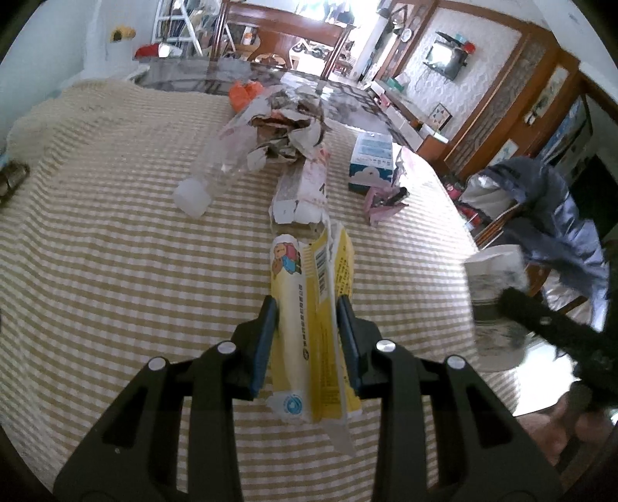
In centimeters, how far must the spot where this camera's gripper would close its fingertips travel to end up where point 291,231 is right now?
9.5

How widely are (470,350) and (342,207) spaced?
0.730 ft

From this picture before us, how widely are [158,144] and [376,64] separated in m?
4.92

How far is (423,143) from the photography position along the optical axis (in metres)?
2.22

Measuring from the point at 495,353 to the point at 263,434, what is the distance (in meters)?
0.16

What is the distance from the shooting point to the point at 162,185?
194 millimetres

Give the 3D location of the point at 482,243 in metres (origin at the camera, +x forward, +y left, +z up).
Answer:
(0.625, -0.568, -0.005)

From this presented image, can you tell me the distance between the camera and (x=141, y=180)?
18.7cm

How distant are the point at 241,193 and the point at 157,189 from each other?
85mm

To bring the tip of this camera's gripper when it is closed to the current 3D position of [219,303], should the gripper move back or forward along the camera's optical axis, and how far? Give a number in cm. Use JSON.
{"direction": "forward", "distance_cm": 2.6}

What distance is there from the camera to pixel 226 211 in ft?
0.67

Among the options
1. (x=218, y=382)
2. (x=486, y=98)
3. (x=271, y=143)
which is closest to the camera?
(x=218, y=382)

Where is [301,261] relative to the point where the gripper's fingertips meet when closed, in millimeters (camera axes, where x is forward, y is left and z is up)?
(10, 3, 24)

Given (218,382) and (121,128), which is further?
(121,128)

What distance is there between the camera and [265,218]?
21.3 cm

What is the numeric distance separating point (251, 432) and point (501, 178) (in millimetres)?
812

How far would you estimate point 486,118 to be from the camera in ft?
5.48

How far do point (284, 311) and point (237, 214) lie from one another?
4.61 inches

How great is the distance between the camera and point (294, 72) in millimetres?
553

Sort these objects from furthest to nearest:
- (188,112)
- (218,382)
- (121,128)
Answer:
1. (188,112)
2. (121,128)
3. (218,382)

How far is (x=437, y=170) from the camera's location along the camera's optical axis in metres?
2.35

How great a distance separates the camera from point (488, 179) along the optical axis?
0.58 metres

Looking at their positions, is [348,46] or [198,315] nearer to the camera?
[198,315]

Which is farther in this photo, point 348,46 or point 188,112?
point 348,46

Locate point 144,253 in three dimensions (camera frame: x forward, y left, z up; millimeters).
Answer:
(153, 127, -9)

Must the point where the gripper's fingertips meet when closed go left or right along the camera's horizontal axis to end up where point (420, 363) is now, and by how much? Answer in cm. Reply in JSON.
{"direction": "right", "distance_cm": 4.1}

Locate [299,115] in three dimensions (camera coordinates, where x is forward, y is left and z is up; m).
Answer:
(0.155, 0.006, 0.091)
